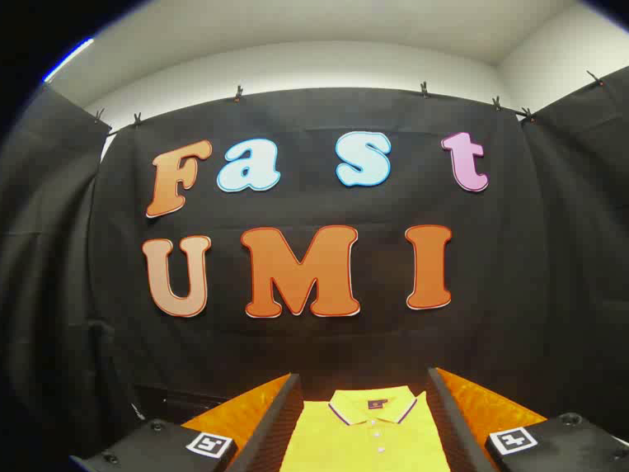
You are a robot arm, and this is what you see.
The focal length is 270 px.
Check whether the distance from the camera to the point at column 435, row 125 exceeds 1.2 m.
No

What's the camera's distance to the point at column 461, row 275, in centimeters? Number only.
81.4

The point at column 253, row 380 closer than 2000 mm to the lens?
Yes

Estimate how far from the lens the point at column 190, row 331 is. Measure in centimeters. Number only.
83.1

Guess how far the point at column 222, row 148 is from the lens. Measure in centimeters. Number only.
92.8

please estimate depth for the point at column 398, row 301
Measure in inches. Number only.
32.1

